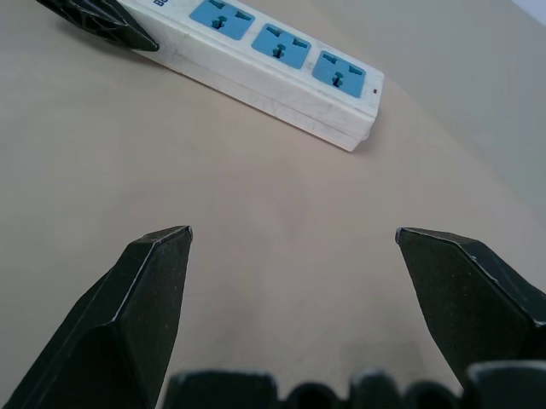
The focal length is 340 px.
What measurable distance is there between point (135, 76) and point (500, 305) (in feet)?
0.716

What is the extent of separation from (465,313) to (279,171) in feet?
0.478

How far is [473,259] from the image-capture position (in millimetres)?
69

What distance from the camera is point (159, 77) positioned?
0.216 metres

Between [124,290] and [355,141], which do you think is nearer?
[124,290]

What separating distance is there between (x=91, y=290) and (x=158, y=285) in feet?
0.045

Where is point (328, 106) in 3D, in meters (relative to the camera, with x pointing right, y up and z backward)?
(0.038, 0.062, -0.213)

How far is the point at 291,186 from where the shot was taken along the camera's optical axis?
0.665ft

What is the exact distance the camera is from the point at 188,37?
20.1 centimetres

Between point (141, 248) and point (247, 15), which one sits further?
point (247, 15)

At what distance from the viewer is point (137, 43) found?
0.204 m

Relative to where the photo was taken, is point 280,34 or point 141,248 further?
point 280,34

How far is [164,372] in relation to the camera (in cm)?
7.6

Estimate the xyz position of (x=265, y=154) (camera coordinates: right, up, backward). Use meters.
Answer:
(-0.002, 0.031, -0.210)

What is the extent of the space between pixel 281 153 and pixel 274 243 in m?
0.065

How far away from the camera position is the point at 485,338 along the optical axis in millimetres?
65

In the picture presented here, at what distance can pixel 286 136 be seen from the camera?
227 millimetres

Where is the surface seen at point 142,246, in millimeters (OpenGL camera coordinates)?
(-28, -9, -75)

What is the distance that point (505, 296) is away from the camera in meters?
0.061

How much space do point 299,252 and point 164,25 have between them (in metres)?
0.155

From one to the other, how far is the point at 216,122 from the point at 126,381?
0.172 meters
